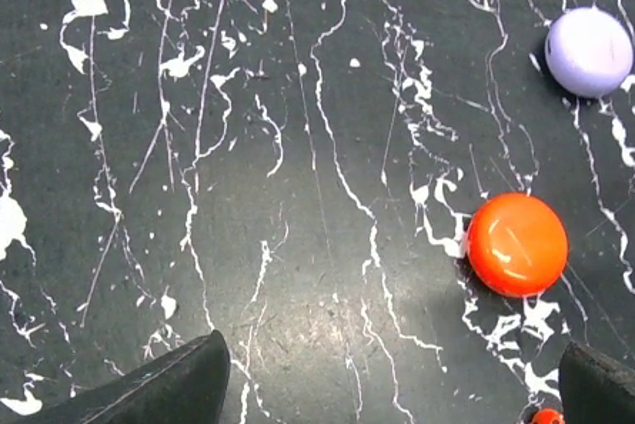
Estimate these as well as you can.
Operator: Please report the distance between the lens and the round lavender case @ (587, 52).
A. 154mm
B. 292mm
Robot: B. 292mm
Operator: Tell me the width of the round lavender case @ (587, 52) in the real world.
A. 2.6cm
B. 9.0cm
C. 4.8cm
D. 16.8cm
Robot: C. 4.8cm
